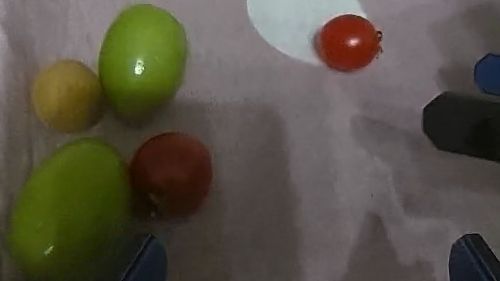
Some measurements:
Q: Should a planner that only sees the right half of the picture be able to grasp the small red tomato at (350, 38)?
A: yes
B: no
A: A
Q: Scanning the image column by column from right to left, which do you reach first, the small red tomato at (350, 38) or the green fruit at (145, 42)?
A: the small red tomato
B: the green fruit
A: A
